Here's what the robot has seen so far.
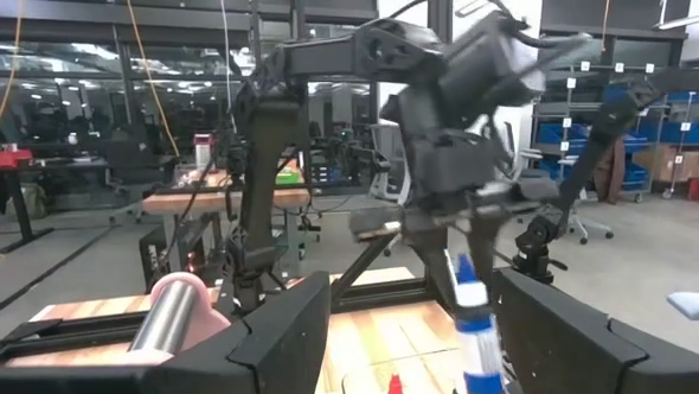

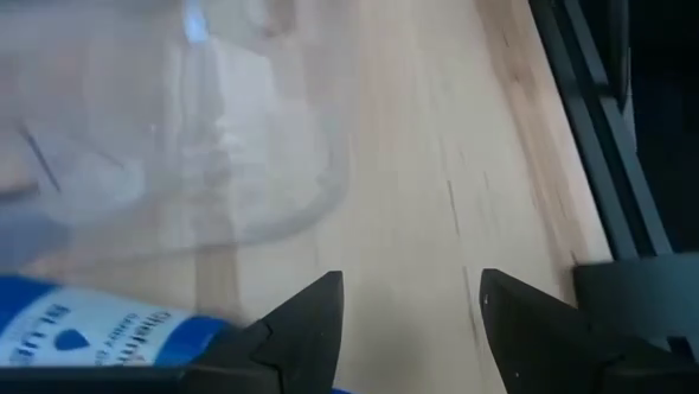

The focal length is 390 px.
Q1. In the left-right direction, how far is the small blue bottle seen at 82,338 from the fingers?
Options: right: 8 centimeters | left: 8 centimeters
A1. left: 8 centimeters

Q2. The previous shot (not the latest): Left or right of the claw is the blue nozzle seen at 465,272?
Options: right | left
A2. right

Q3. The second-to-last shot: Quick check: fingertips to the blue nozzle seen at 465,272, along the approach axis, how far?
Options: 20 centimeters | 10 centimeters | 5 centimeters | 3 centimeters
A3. 20 centimeters

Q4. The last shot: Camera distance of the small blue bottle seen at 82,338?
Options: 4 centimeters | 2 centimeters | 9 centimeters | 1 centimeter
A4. 9 centimeters

